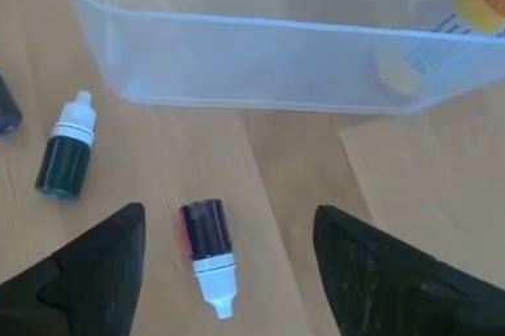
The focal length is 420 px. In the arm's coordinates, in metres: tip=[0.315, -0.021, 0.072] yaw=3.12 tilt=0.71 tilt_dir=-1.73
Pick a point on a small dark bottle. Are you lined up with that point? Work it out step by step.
Small dark bottle: at (208, 251)
Where the gripper would land if lowered vertically: (197, 264)
Offset right in the image ≈ 0.005 m
Offset up in the image ≈ 0.005 m
Image right, in the arm's axes = (cos(yaw), sin(yaw)) = (cos(3.12), sin(3.12)) = (-1.000, 0.022)
Image up, in the arm's axes = (-sin(yaw), cos(yaw)) = (-0.022, -1.000)
Move = offset right × image right + offset up × image up = 0.005 × (-1.000, 0.022) + 0.005 × (-0.022, -1.000) = (-0.005, -0.005) m
New position = tip + move = (0.315, -0.021) + (-0.005, -0.005) = (0.310, -0.026) m
Length of the move = √((-0.005)² + (-0.005)²) = 0.007 m
Lined up (within 0.02 m)? 0.007 < 0.02, so yes
